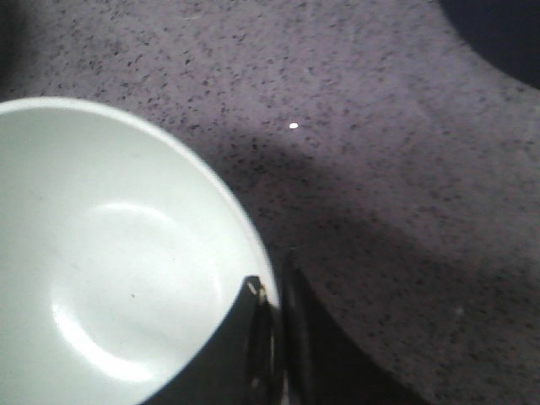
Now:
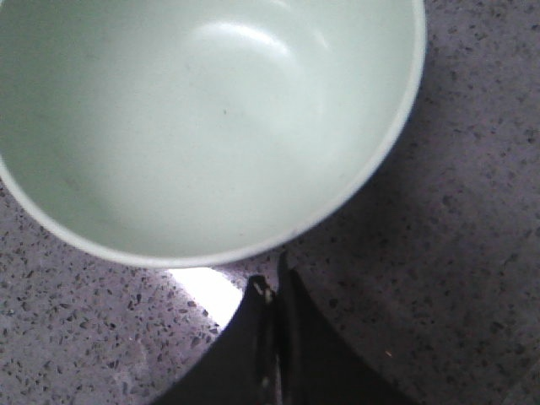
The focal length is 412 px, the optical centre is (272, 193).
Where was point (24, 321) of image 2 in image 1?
out of view
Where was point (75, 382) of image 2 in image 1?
out of view
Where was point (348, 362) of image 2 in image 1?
on the gripper
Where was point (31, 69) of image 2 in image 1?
out of view
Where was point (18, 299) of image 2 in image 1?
out of view
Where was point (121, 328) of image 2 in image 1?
out of view
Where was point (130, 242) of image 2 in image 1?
out of view
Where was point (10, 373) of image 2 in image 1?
out of view
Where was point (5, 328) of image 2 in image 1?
out of view
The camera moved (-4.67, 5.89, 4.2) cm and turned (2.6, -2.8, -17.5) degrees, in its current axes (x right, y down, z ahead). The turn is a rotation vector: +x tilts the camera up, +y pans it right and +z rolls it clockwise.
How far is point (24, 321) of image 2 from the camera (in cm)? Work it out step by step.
Same point in image 1: out of view, so can't triangulate
Estimated depth ≈ 16.1 cm
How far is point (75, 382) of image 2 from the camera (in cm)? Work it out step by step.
Same point in image 1: out of view, so can't triangulate
Estimated depth ≈ 15.3 cm
